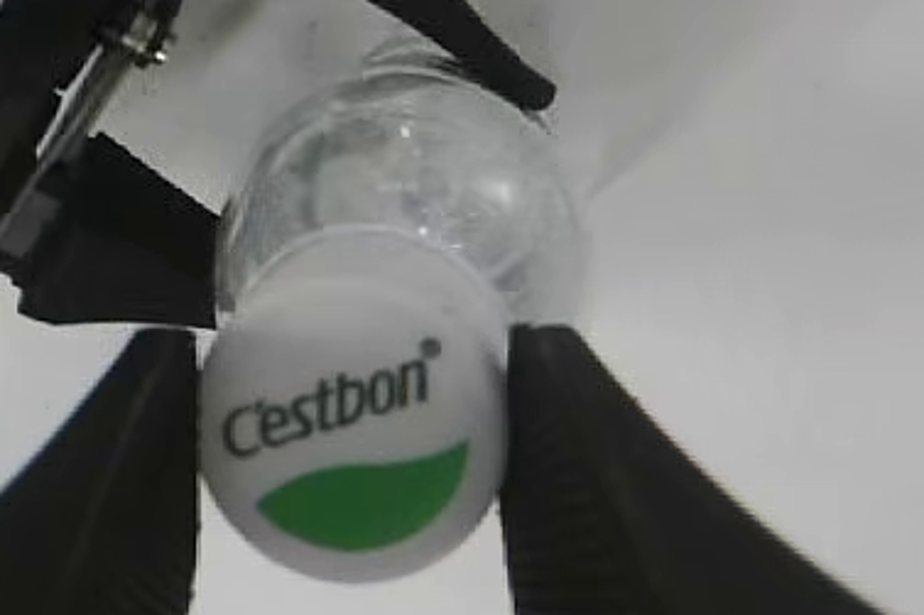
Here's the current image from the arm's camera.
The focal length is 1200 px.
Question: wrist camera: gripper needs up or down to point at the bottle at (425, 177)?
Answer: up

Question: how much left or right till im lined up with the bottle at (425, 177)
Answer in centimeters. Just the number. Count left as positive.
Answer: -0.9

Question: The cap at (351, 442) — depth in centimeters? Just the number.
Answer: 11.2

